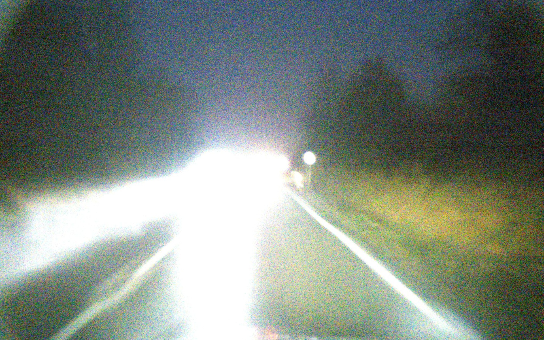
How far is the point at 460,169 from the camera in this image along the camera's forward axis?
17311 millimetres

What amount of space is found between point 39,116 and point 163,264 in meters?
18.6

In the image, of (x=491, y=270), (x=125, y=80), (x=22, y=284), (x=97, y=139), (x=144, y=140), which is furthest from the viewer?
(x=144, y=140)

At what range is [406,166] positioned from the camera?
2493cm

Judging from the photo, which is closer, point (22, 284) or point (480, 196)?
point (22, 284)

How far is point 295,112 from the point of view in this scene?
35.9 metres

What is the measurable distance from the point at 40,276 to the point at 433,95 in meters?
17.6

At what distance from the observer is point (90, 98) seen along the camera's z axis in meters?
33.5

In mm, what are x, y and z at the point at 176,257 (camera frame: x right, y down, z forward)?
(-1724, 1481, 7871)

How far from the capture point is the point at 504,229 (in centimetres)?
1003

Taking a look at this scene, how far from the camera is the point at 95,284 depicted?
6.04 meters

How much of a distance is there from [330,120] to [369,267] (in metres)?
28.9

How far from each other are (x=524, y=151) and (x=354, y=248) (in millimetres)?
8966

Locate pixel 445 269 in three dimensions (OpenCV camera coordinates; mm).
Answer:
(2744, 1587, 7421)

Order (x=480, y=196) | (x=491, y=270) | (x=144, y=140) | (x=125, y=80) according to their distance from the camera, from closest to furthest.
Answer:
1. (x=491, y=270)
2. (x=480, y=196)
3. (x=125, y=80)
4. (x=144, y=140)

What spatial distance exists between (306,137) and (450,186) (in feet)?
68.2

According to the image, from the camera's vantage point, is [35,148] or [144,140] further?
[144,140]

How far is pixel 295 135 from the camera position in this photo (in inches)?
1423

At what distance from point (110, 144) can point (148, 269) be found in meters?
27.9

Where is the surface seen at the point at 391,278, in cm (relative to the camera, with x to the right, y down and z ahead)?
(168, 156, 670)

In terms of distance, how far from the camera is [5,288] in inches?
227

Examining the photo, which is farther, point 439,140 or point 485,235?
point 439,140

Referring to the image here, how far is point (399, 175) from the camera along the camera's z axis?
2426 centimetres
